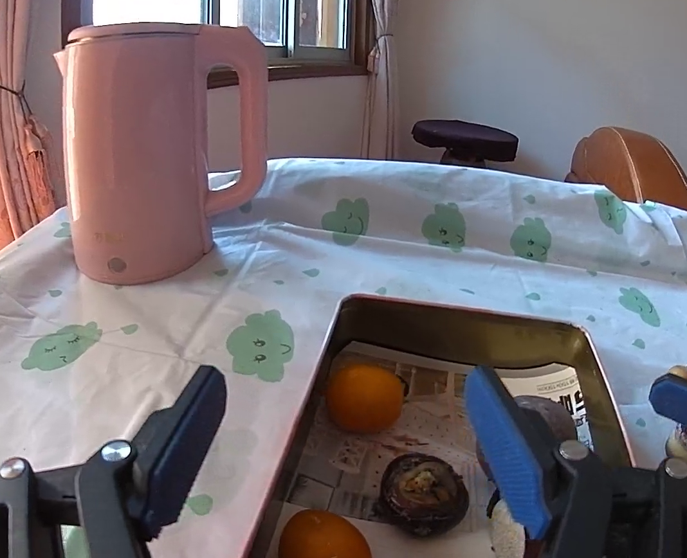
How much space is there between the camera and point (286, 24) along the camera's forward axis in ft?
4.99

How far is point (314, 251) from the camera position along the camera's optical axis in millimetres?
347

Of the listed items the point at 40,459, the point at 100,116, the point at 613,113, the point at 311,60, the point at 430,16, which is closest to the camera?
the point at 40,459

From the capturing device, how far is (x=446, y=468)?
153mm

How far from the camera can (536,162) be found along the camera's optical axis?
87.17 inches

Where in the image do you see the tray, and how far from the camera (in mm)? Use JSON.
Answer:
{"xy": [457, 330], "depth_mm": 224}

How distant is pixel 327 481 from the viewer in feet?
0.55

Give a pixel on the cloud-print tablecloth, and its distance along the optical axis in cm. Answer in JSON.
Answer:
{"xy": [97, 330], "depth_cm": 24.7}

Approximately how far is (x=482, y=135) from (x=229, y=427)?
205.2cm

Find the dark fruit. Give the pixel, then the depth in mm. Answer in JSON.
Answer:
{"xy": [422, 488], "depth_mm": 141}

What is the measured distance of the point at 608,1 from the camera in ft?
4.92

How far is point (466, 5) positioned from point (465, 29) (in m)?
0.17

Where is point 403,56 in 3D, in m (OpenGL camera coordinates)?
(0.387, 1.440, -2.244)

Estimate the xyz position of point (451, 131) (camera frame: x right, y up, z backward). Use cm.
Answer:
(57.9, 78.9, -195.0)

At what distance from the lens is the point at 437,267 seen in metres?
0.34

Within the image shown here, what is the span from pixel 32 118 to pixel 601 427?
0.99m

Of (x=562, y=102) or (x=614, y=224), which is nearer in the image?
(x=614, y=224)

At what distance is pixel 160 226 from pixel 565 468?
0.32 m

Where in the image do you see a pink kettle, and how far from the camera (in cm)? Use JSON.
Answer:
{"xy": [149, 150], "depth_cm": 26.9}

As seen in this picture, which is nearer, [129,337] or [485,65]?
[129,337]

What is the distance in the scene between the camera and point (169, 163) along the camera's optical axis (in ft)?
0.93
